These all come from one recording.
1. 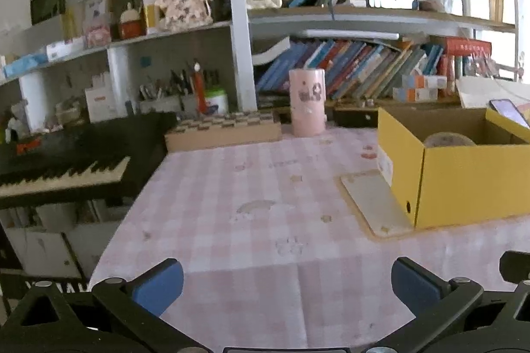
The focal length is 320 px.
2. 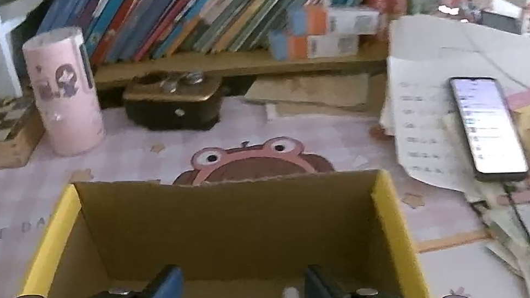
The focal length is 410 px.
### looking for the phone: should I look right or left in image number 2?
right

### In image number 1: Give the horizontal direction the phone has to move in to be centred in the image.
left

